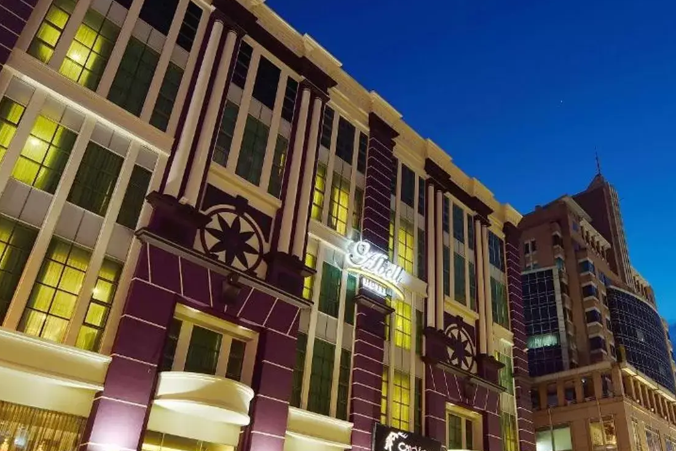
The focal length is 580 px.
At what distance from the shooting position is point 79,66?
26329 mm

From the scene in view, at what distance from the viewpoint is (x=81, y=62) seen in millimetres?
26470

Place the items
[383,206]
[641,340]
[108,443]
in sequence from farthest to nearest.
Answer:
1. [641,340]
2. [383,206]
3. [108,443]

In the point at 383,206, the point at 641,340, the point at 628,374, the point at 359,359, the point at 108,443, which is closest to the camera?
the point at 108,443

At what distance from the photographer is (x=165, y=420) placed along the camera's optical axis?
23418 mm

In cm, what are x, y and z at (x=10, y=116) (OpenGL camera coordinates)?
(-1165, 381, -2392)

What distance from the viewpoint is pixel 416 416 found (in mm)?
32111

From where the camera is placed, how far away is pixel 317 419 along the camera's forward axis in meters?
27.2

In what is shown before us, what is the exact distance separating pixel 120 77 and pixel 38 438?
1488cm

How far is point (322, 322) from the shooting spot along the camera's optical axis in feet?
99.2

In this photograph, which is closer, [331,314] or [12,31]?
[12,31]

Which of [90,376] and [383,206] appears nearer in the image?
[90,376]

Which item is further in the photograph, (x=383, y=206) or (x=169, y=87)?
(x=383, y=206)

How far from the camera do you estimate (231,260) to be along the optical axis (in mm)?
26760

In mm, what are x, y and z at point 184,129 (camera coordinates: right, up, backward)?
(-6540, 4088, -27891)

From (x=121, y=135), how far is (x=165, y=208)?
364 cm

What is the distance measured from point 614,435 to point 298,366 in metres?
37.8

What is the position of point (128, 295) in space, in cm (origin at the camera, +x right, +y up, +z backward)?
(-763, -280, -2338)

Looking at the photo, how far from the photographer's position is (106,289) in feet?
77.4

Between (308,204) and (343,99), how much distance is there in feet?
30.8

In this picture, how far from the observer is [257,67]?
109 feet

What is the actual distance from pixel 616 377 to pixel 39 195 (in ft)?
170

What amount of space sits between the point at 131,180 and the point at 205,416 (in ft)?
33.0
